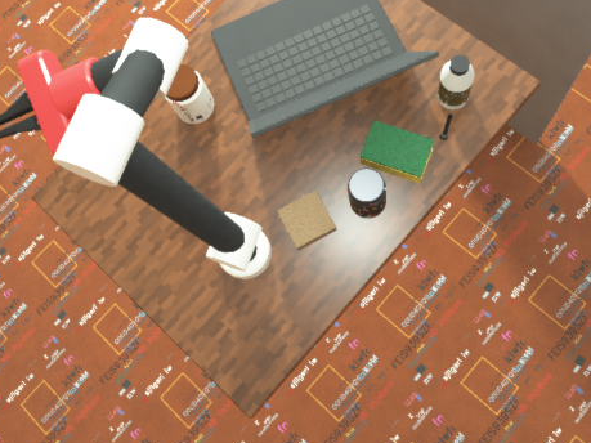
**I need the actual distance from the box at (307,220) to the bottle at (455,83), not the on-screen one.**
Estimated: 32.8 cm.

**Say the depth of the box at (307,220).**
Roughly 112.0 cm from the viewpoint.

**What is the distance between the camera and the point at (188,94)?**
It's roughly 110.9 cm from the lens.

